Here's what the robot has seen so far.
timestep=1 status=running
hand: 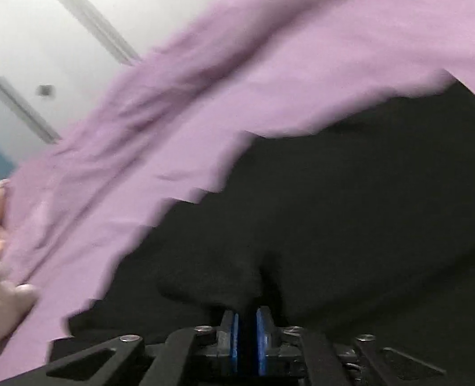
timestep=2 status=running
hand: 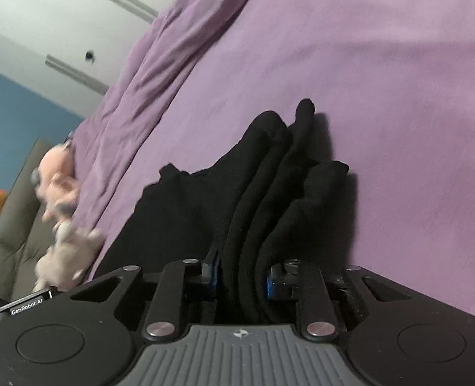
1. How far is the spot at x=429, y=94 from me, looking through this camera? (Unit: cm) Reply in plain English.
Approximately 12.8 cm.
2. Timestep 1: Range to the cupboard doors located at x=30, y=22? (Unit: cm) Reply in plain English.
The cupboard doors located at x=30, y=22 sits about 160.8 cm away.
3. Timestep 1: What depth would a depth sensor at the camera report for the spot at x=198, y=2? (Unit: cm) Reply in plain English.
I'd estimate 173.7 cm.
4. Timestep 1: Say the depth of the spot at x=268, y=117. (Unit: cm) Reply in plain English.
Looks like 40.6 cm.
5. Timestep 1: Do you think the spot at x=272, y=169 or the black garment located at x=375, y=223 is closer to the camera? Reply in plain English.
The black garment located at x=375, y=223 sits closer.
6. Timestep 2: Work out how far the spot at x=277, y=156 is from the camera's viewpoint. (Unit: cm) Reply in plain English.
I'd estimate 14.8 cm.
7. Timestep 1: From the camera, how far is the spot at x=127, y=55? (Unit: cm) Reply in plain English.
Roughly 185.5 cm.
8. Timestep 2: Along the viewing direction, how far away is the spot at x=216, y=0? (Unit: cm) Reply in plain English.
The camera is 53.2 cm from the spot at x=216, y=0.
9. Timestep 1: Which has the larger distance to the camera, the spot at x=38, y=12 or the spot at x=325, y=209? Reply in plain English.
The spot at x=38, y=12, I'd say.
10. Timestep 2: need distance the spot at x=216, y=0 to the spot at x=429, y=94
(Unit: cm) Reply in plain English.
Estimated: 59.4 cm.
